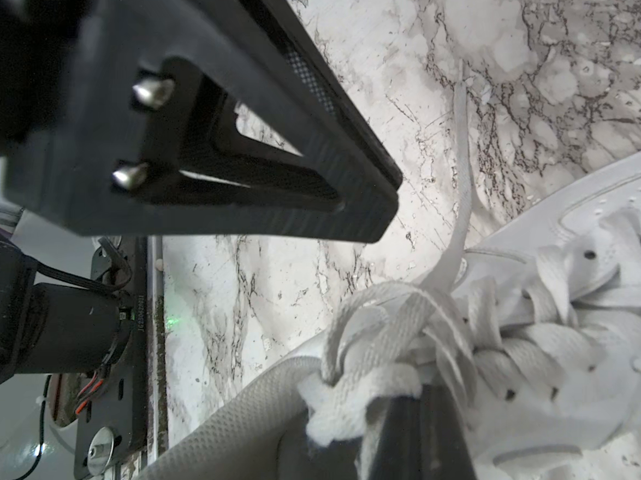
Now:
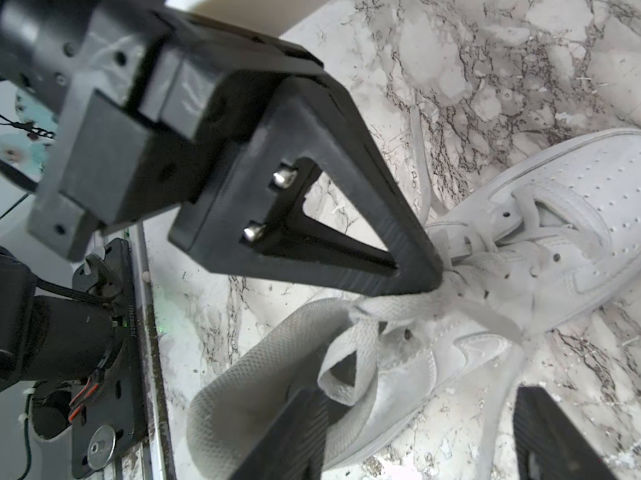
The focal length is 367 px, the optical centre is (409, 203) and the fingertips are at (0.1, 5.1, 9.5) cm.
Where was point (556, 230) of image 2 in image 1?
out of view
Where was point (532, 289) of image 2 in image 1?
[631, 389]
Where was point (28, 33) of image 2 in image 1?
out of view
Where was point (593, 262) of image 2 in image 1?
out of view
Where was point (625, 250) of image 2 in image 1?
out of view
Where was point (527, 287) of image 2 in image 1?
[624, 384]
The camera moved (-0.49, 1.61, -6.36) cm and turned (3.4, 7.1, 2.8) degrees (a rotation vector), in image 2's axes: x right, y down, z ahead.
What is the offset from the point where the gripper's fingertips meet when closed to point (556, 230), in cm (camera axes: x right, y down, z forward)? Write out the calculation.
Match in image 1: out of view, so can't triangulate
Depth: about 17.8 cm
Right of the camera = (x - centre x) * depth / focal length = (556 - 409) * 17.8 / 367 = 7.1 cm
Down from the camera = (y - centre y) * depth / focal length = (230 - 203) * 17.8 / 367 = 1.3 cm
From the fingertips = (right, down, depth) - fingertips = (7.1, 1.3, 17.8) - (0.1, 5.1, 9.5) = (7.0, -3.8, 8.3) cm
Between the fingers? no
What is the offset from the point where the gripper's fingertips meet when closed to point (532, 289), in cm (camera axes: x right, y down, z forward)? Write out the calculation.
Match in image 1: (631, 389)
Lens distortion: small
Without the rotation = (631, 389) rotated by (-3.4, -7.1, -2.8) degrees = (587, 394)
Shift in y = 394 - 289 = 105 px
Pixels from centre = 394 - 203 = 191 px
Depth = (focal length * move down - pixels from centre * move ahead) / shift = (367 * 1.61 - 191 * (-6.36)) / 105 = (590.87 - (-1214.76)) / 105 = 1805.63 / 105 = 17.2 cm
Right of the camera: about 5.7 cm
Down from the camera: about 3.7 cm
From the fingertips = (right, down, depth) - fingertips = (5.7, 3.7, 17.2) - (0.1, 5.1, 9.5) = (5.6, -1.4, 7.7) cm
Between the fingers? no
